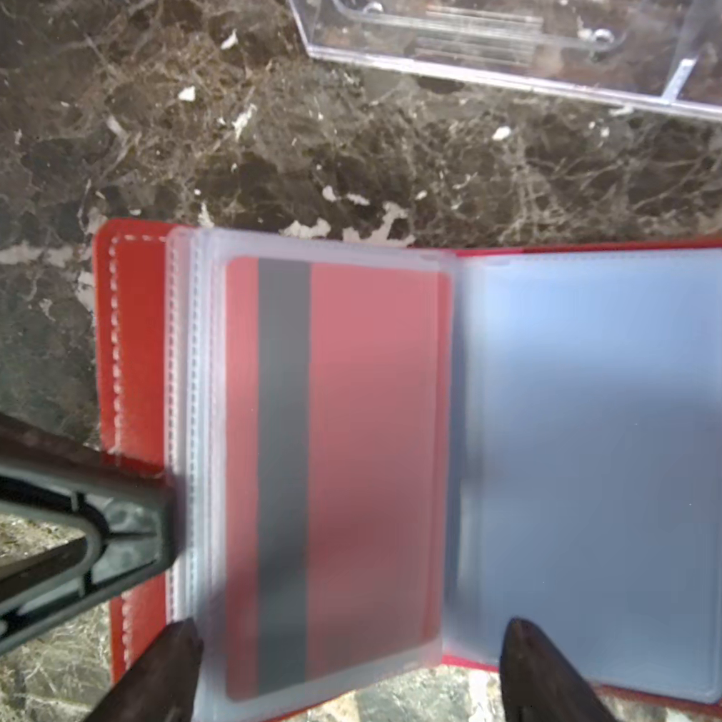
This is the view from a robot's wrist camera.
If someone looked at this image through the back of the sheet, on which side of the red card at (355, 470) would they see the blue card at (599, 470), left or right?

left

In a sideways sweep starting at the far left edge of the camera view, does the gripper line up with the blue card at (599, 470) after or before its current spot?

after

